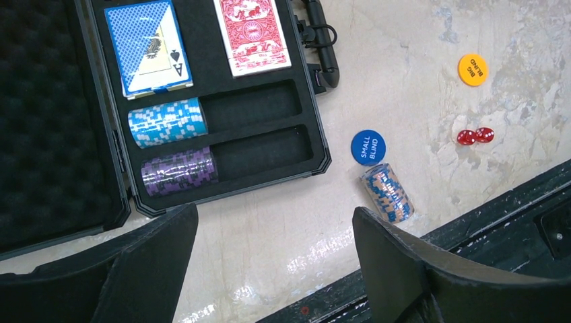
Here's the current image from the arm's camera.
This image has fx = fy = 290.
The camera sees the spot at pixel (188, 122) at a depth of 28.4 cm.
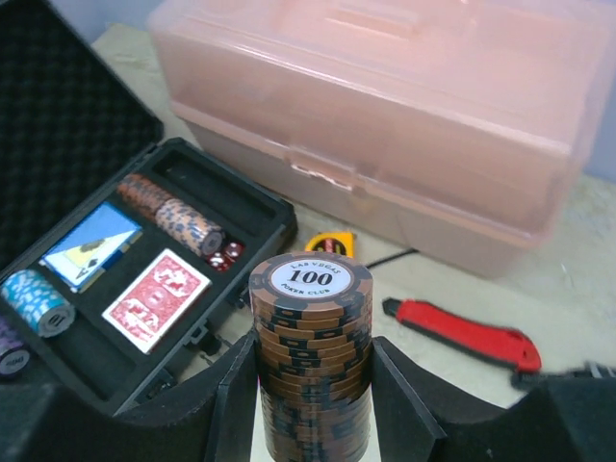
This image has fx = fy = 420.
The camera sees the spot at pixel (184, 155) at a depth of 52.8 cm.
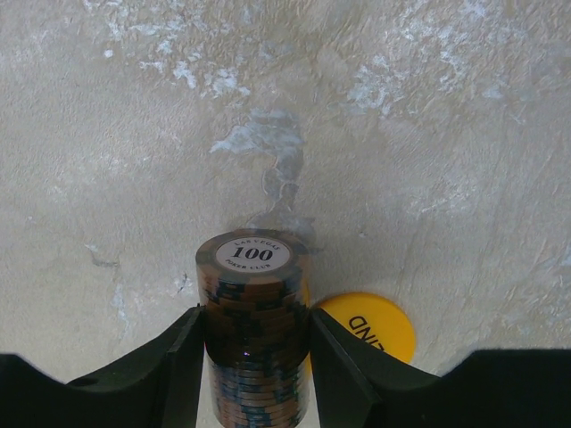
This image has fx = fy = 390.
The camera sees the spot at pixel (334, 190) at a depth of 14.8 cm.
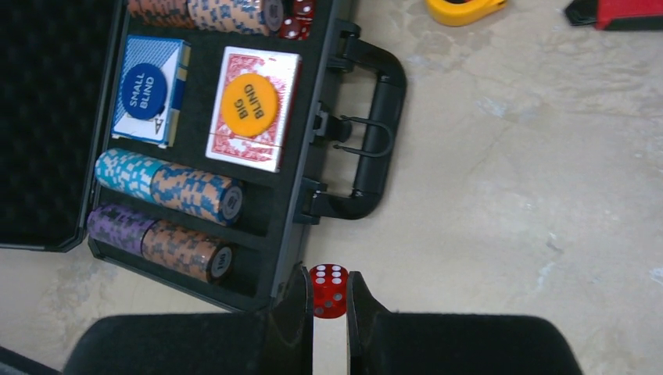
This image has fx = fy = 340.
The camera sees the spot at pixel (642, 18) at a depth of 22.7 cm.
